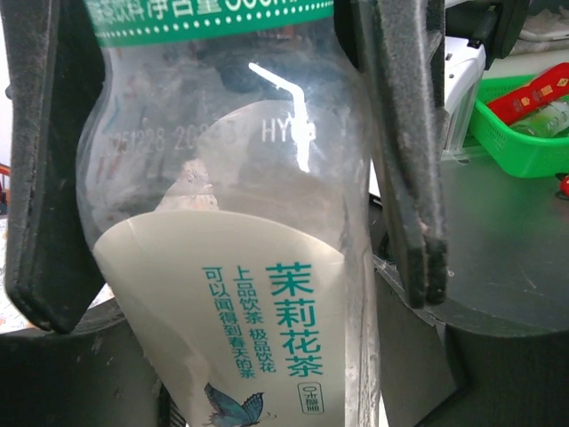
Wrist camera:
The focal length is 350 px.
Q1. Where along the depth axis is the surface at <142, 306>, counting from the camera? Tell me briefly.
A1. About 6.9 cm.

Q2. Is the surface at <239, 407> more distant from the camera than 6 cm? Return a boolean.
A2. True

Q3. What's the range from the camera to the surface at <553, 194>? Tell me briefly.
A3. Maybe 59.2 cm.

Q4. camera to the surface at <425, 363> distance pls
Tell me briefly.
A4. It's 7.0 cm away.

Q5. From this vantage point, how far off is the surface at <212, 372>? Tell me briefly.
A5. That's 7.8 cm.

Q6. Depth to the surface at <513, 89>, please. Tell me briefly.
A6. Close to 72.3 cm.

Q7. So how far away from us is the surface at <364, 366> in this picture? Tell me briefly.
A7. It's about 7.9 cm away.

